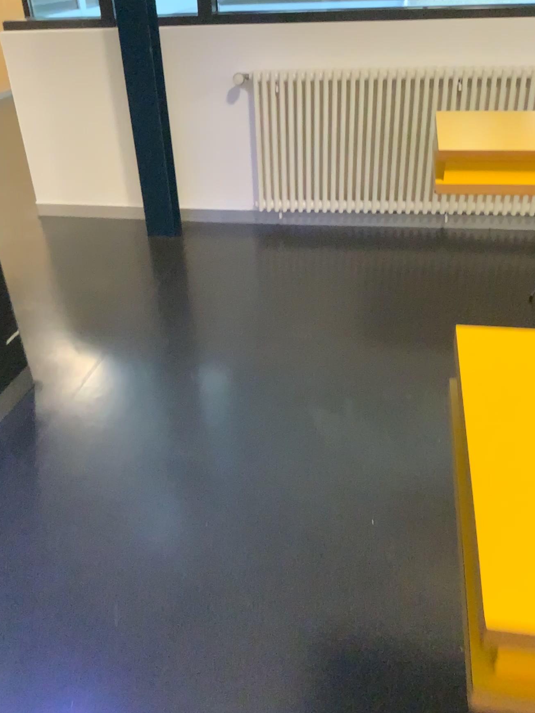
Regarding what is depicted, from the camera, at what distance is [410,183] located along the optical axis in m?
3.55

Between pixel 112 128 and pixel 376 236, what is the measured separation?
5.36 ft

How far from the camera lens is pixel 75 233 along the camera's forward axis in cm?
387

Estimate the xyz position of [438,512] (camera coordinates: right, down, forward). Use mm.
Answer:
(481, 440, 1863)

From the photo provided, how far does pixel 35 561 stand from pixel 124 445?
0.50 meters

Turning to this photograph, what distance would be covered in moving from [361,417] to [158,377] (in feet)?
2.61

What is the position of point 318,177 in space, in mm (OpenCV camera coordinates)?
(281, -989, 3597)

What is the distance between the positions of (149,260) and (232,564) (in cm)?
212

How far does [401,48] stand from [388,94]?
222 mm

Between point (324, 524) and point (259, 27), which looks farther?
point (259, 27)

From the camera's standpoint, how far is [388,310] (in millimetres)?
2902

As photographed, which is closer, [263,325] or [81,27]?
[263,325]

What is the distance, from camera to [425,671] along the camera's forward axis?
1460mm

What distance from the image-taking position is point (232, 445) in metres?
2.16

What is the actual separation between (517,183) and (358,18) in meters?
1.96

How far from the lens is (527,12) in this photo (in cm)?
308

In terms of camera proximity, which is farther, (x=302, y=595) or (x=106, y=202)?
(x=106, y=202)

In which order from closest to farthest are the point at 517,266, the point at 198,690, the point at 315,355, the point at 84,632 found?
the point at 198,690, the point at 84,632, the point at 315,355, the point at 517,266

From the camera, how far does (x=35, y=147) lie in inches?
154

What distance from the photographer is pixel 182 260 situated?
3.48 m

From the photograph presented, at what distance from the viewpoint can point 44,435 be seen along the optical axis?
7.35ft

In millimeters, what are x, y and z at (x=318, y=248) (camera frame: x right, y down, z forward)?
(278, -592, 3571)

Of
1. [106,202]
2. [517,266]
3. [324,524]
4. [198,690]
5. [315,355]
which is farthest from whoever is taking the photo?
[106,202]
